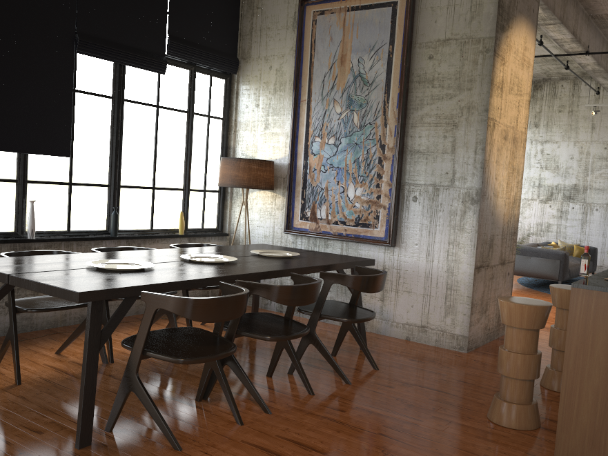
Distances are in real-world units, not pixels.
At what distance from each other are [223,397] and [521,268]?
9.15 m

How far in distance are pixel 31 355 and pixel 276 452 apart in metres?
2.95

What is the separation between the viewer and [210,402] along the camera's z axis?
15.8 ft

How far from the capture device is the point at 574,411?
3744 millimetres

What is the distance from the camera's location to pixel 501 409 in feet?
15.5

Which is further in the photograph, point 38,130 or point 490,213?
point 490,213

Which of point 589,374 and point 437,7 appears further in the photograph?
point 437,7

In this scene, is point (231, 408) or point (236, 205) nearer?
point (231, 408)

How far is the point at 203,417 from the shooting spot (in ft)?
14.7

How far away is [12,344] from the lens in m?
5.00

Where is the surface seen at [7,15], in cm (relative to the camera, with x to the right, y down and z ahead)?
(-292, -209, 609)

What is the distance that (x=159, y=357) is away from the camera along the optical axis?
13.1ft

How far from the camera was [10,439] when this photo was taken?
12.9 ft

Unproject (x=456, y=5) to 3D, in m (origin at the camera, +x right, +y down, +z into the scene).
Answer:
(1.72, -2.50, 6.89)

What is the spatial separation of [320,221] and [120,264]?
11.2ft

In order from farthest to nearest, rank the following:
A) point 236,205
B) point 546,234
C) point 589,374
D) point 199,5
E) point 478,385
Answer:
point 546,234, point 236,205, point 199,5, point 478,385, point 589,374

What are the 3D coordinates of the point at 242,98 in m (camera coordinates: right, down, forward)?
(-0.88, -1.84, 8.77)

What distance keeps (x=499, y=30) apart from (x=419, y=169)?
5.74ft

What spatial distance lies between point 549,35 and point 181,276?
874 cm

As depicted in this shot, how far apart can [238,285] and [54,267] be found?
4.59 ft

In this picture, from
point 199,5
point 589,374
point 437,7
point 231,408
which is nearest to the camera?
point 589,374

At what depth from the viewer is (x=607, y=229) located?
16.1 metres

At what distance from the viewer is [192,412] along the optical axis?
4.58m
